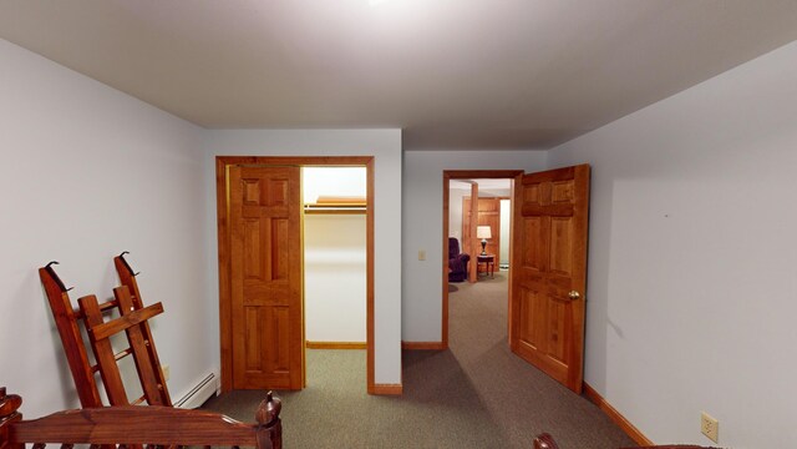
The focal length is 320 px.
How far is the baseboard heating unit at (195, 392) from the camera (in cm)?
257.9
